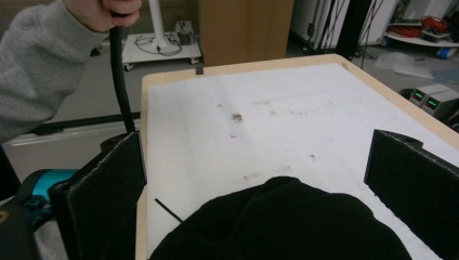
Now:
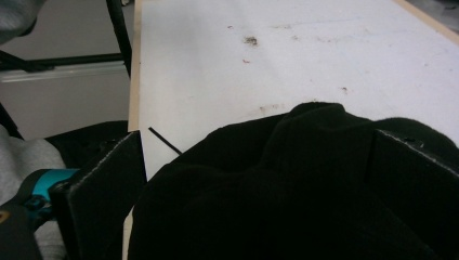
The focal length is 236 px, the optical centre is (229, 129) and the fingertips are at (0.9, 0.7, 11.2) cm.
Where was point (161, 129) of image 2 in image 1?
[165, 200]
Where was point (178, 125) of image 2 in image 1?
[178, 195]
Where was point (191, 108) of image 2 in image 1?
[188, 180]
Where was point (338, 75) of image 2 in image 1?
[307, 144]
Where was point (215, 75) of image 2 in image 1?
[208, 150]
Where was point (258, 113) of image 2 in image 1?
[242, 182]
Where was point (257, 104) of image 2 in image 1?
[241, 174]
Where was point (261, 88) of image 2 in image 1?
[245, 159]
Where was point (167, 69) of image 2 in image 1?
[168, 146]
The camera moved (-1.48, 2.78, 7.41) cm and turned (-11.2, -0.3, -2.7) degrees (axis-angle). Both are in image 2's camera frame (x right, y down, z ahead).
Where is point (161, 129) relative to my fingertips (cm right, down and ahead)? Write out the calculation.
Match in image 1: (165, 200)
Lens distortion: small
Corrected for the turn = (165, 200) rotated by (11.2, 0.3, 2.7) degrees = (167, 149)
Shift in y = 149 - 129 = 20 px
Pixels from centre = 149 - 129 = 20 px
Depth = (focal length * move down - pixels from centre * move ahead) / shift = (236 * 2.78 - 20 * 7.41) / 20 = (656.08 - 148.2) / 20 = 507.88 / 20 = 25.4 cm
Right of the camera = (x - centre x) * depth / focal length = (161 - 229) * 25.4 / 236 = -7.3 cm
Down from the camera = (y - centre y) * depth / focal length = (129 - 129) * 25.4 / 236 = 0.0 cm
Offset = (right, down, depth) - fingertips = (-7.3, 0.0, 25.4) - (0.9, 0.7, 11.2) = (-8.2, -0.7, 14.2) cm
Between the fingers? no
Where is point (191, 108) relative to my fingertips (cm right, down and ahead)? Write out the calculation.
Match in image 1: (188, 180)
Lens distortion: small
Corrected for the turn = (188, 180) rotated by (11.2, 0.3, 2.7) degrees = (189, 131)
Shift in y = 131 - 108 = 23 px
Pixels from centre = 131 - 129 = 2 px
Depth = (focal length * move down - pixels from centre * move ahead) / shift = (236 * 2.78 - 2 * 7.41) / 23 = (656.08 - 14.82) / 23 = 641.26 / 23 = 27.9 cm
Right of the camera = (x - centre x) * depth / focal length = (191 - 229) * 27.9 / 236 = -4.5 cm
Down from the camera = (y - centre y) * depth / focal length = (108 - 129) * 27.9 / 236 = -2.5 cm
Offset = (right, down, depth) - fingertips = (-4.5, -2.5, 27.9) - (0.9, 0.7, 11.2) = (-5.4, -3.2, 16.7) cm
Between the fingers? no
